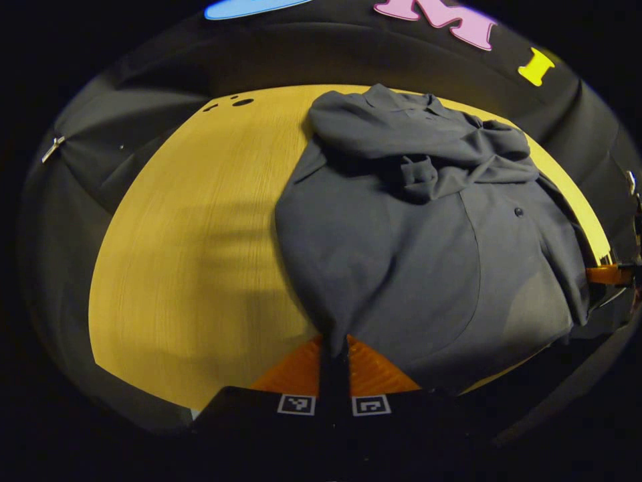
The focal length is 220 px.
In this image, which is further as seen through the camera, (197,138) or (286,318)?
(197,138)

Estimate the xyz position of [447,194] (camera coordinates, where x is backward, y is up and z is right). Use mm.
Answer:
(-201, 59, 138)

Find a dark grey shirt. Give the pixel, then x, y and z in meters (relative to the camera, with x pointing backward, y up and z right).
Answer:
(416, 248), at (-0.173, -0.007, 0.083)

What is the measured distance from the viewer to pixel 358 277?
16.4 cm

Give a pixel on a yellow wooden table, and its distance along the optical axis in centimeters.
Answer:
[189, 254], 18.4 centimeters

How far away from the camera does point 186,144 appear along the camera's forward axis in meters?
0.314

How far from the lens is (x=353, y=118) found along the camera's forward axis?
243mm

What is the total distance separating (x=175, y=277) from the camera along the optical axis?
171 mm

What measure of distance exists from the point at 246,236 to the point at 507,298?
262 mm

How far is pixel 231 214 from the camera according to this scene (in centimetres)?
20.8

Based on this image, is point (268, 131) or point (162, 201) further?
point (268, 131)

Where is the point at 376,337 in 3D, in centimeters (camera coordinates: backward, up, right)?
(-13.8, -7.9, 4.0)

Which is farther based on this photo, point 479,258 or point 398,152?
point 398,152

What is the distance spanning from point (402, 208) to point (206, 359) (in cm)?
23.9

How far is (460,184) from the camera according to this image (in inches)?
7.91

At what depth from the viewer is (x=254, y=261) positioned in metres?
0.179

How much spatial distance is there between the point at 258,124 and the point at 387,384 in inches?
16.93

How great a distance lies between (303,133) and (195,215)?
0.205m

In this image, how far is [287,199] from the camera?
20.8 cm
